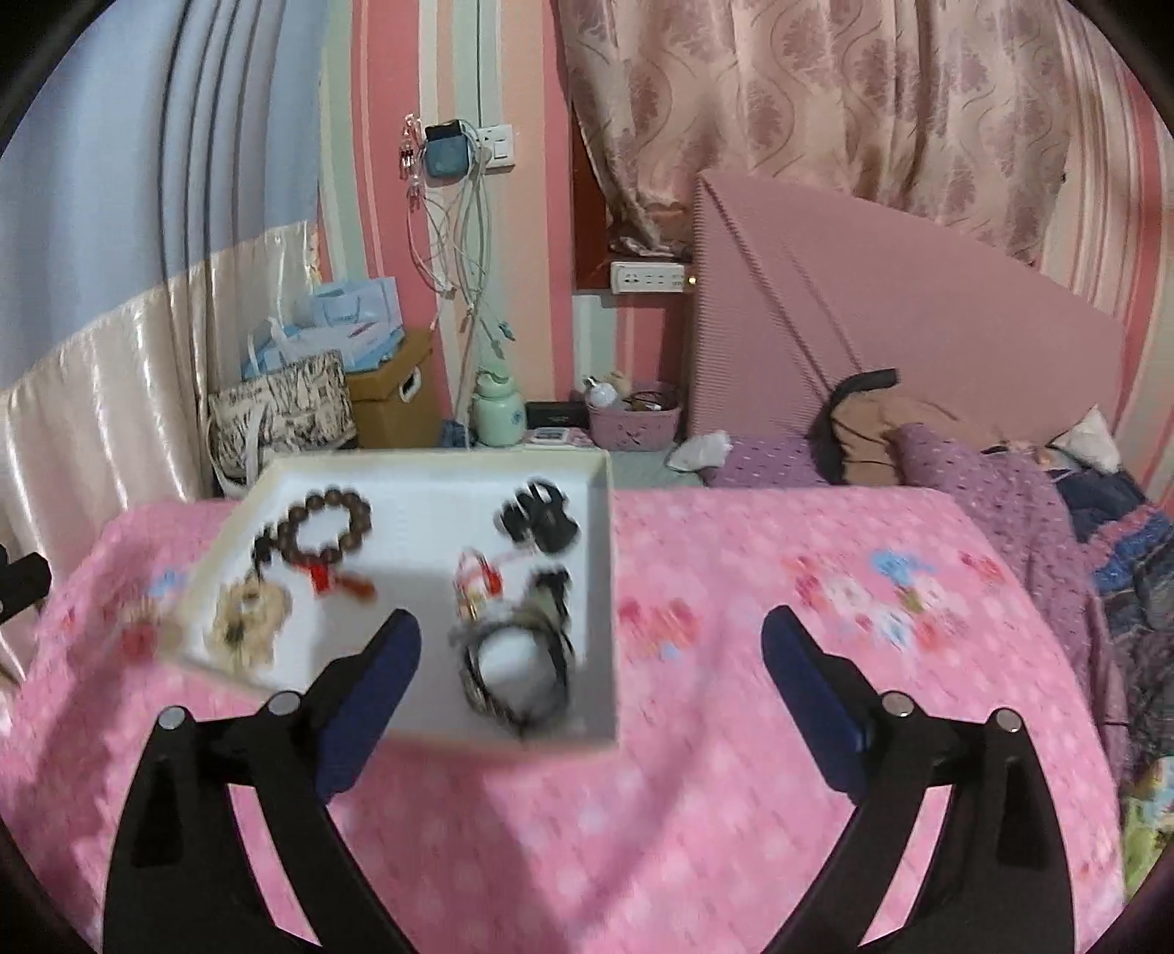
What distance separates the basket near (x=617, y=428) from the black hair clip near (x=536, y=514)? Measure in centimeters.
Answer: In the real scene, the basket near (x=617, y=428) and the black hair clip near (x=536, y=514) are separated by 63.5 centimeters, point to point.
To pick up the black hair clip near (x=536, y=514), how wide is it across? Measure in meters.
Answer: For the black hair clip near (x=536, y=514), the width is 0.054 meters.
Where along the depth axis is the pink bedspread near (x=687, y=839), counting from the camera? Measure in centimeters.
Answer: The distance between the lens and the pink bedspread near (x=687, y=839) is 16.9 centimeters.
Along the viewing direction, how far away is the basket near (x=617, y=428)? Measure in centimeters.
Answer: In this image, the depth of the basket near (x=617, y=428) is roughly 93.0 centimeters.
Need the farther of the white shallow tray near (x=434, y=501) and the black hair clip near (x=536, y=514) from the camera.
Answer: In this photo, of the white shallow tray near (x=434, y=501) and the black hair clip near (x=536, y=514), the more distant one is the white shallow tray.
